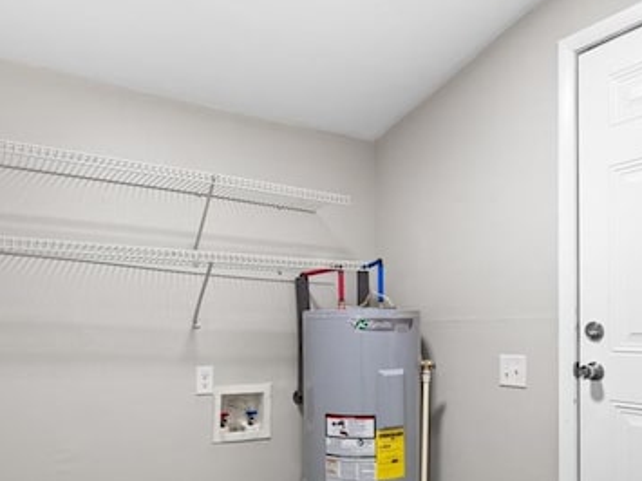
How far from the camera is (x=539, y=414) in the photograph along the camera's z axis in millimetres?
1956

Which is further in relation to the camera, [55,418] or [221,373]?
[221,373]

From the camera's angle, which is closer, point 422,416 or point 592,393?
point 592,393

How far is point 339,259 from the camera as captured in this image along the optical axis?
2.70 metres

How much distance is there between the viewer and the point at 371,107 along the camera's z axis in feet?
8.56

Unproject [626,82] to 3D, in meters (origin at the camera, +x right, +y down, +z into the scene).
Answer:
(0.98, -0.50, 1.86)

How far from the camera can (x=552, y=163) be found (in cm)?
202

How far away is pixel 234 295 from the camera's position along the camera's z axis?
237cm

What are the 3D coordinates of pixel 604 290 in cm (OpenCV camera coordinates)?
(93, 17, 183)

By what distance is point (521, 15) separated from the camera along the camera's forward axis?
7.14ft

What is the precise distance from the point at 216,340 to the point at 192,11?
4.06ft

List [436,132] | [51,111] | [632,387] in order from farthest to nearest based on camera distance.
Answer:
[436,132]
[51,111]
[632,387]

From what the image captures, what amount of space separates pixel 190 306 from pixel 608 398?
1.57 m

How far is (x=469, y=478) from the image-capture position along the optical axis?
219 centimetres

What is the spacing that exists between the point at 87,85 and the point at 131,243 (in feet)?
2.00

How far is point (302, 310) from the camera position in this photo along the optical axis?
2.41 m

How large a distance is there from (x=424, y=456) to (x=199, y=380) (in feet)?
3.25

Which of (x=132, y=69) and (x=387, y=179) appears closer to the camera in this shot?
(x=132, y=69)

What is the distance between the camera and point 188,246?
2.29m

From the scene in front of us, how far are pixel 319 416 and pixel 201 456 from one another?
0.53 m

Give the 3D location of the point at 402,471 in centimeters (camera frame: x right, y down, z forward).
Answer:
(32, 90, 209)

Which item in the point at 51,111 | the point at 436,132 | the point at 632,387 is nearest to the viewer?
the point at 632,387

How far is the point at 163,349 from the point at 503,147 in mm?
1555
